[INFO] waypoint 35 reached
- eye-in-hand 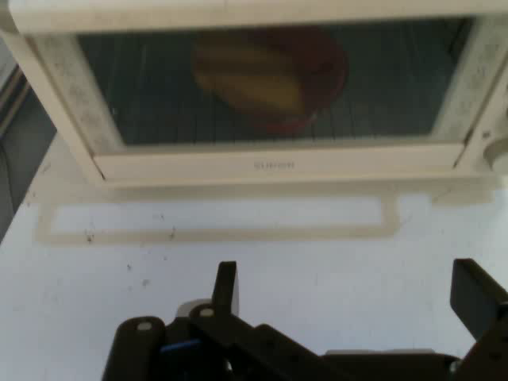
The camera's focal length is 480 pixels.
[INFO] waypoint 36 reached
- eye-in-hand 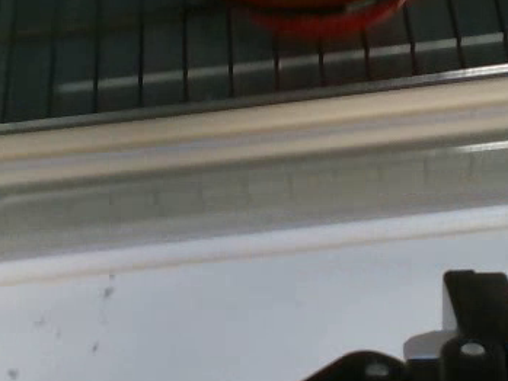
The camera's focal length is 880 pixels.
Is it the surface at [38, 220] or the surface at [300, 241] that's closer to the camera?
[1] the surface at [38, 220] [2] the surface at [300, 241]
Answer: 2
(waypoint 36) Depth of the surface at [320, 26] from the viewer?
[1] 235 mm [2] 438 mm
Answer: 2
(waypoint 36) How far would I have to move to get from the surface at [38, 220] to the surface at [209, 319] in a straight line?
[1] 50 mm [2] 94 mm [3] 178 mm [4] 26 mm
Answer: 2
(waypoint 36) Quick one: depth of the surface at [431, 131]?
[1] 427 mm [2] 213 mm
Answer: 1
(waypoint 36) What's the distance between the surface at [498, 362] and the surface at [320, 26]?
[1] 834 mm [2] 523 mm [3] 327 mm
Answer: 3
